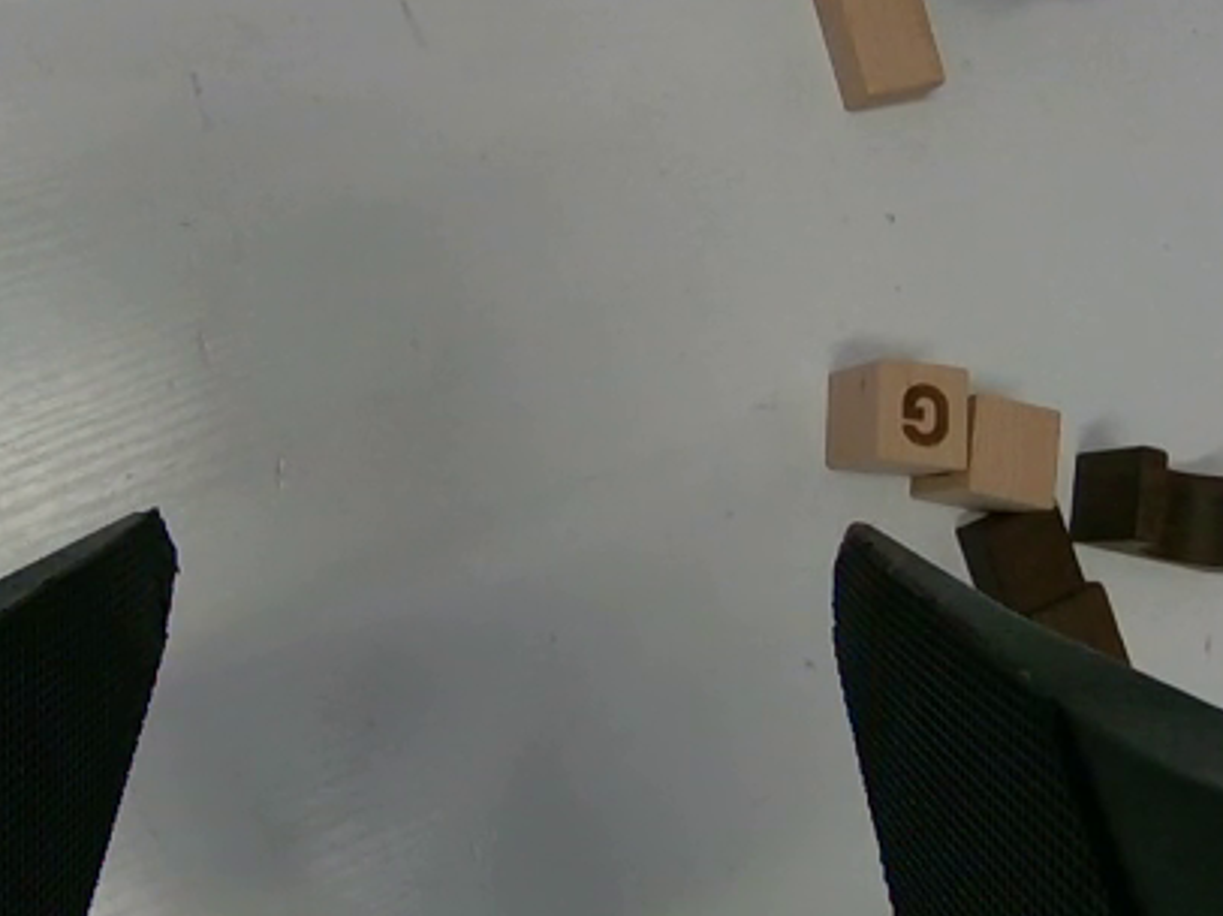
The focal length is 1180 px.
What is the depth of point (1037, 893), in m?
0.087
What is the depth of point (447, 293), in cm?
32.8
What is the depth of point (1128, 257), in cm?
39.7
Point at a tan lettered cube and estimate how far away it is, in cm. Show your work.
Position in the image: (896, 411)
Opposite edges: (829, 415), (965, 415)
Apparent size = 965 - 829 = 136 px
Actual size ≈ 3.8 cm
Distance = focal length × actual size / apparent size = 1180 × 3.8 / 136 = 33.0 cm
